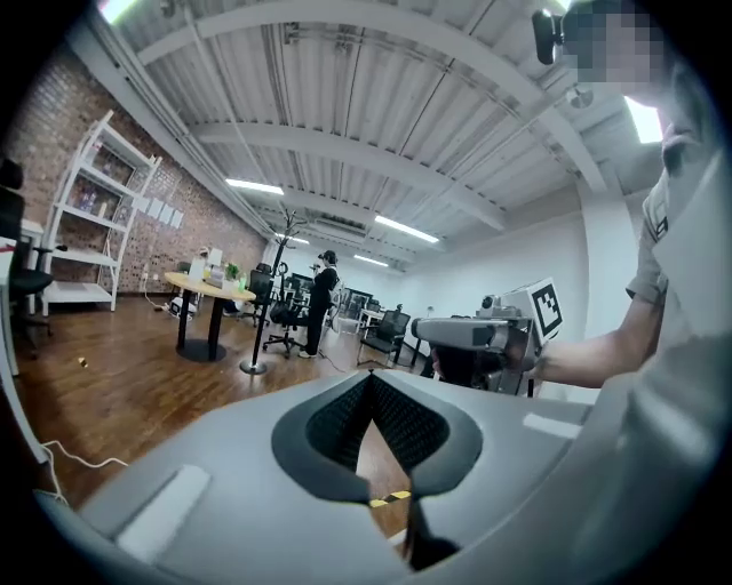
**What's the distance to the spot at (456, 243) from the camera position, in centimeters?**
370.8 cm

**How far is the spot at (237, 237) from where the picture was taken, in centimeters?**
446.0 cm

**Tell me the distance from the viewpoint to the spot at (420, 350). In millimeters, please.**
4248 mm

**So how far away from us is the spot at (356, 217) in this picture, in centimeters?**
372.4 cm

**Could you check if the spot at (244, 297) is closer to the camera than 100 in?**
yes

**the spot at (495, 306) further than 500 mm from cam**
no

